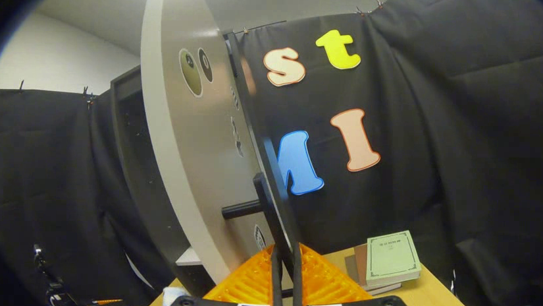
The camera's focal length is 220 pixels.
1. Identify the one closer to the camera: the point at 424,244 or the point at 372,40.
point at 424,244
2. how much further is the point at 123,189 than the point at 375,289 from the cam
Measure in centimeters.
44.2
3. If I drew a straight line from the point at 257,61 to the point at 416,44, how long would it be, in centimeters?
76.4
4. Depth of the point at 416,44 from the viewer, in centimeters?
66.7
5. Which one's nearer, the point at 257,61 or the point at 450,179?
point at 450,179
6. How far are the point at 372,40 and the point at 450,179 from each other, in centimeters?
88.7
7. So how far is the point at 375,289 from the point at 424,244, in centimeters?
51.6
